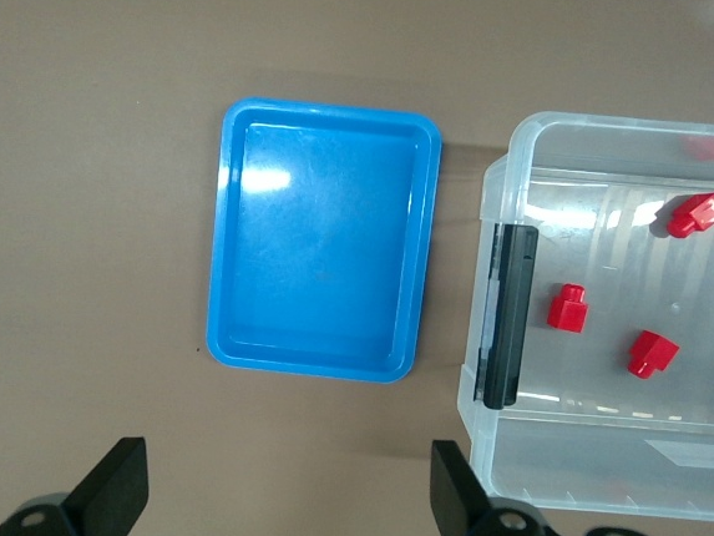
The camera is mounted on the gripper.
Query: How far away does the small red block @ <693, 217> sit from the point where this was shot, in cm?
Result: approx. 56.8 cm
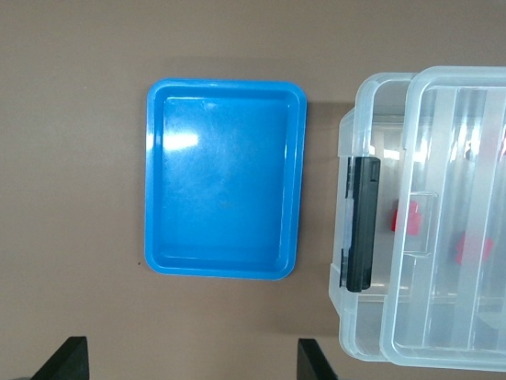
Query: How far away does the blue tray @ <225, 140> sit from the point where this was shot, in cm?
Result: approx. 61.9 cm
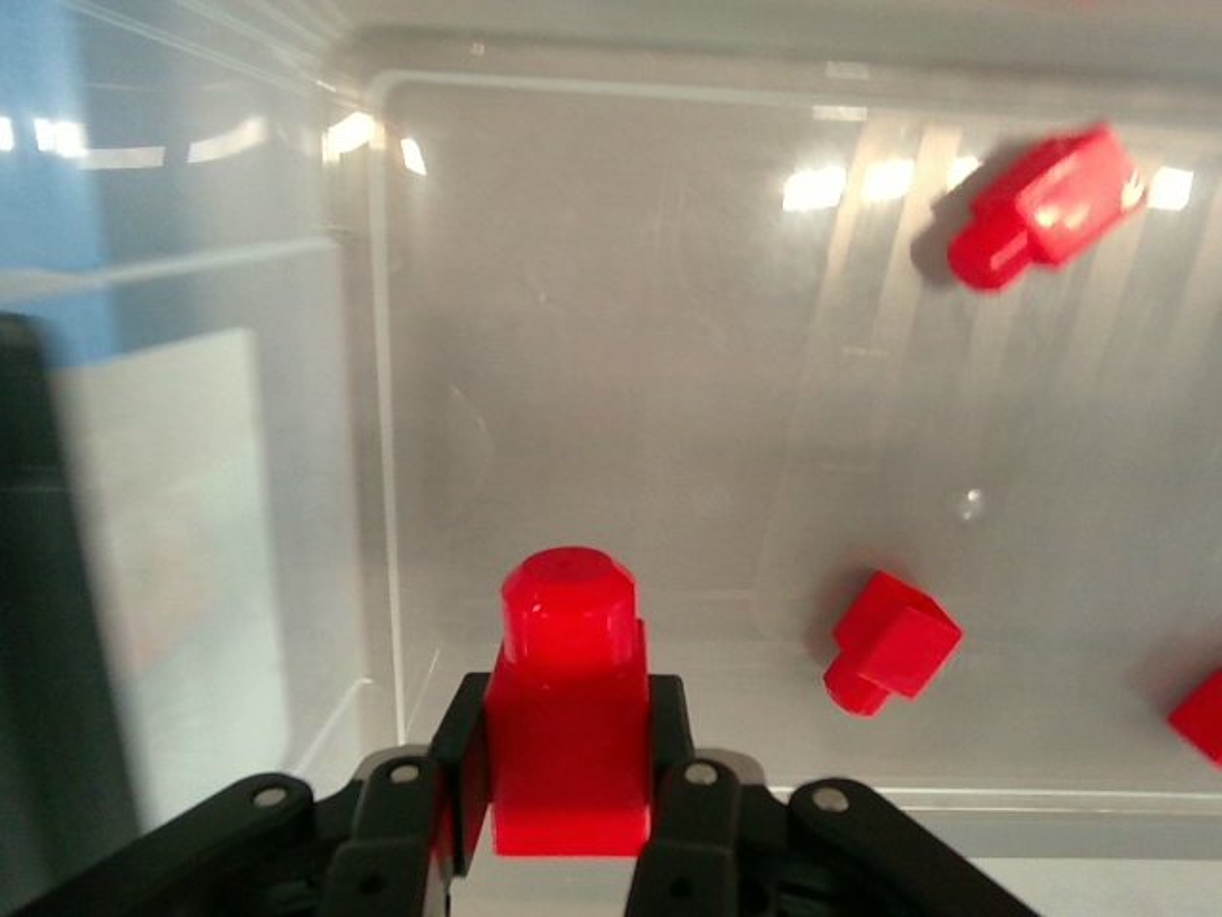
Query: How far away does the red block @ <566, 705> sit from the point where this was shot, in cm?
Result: approx. 13.4 cm
